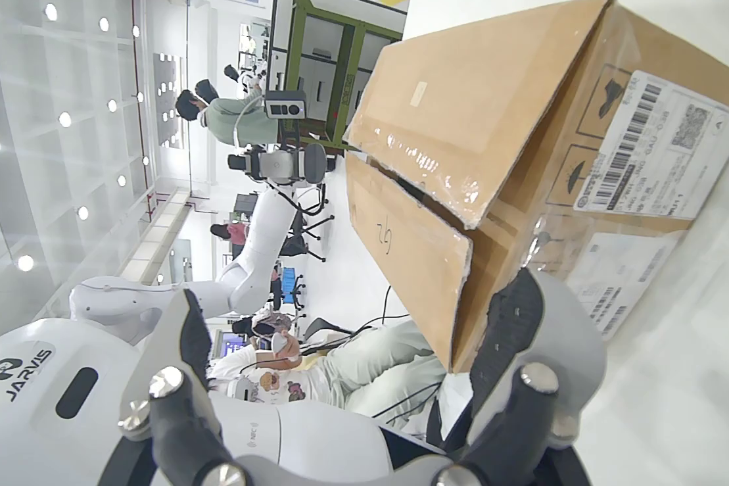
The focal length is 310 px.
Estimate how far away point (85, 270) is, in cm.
471.6
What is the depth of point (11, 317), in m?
3.576
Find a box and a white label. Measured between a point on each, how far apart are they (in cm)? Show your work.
Box: at (564, 140), depth ≈ 16.2 cm
White label: at (670, 140), depth ≈ 17.7 cm
Gap in the image plane ≈ 8.4 cm
Depth gap = 17.7 - 16.2 = 1.5 cm
Distance = √(gap in the image plane² + depth gap²) = √(8.4² + 1.5²) = 8.5 cm
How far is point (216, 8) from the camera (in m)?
5.142
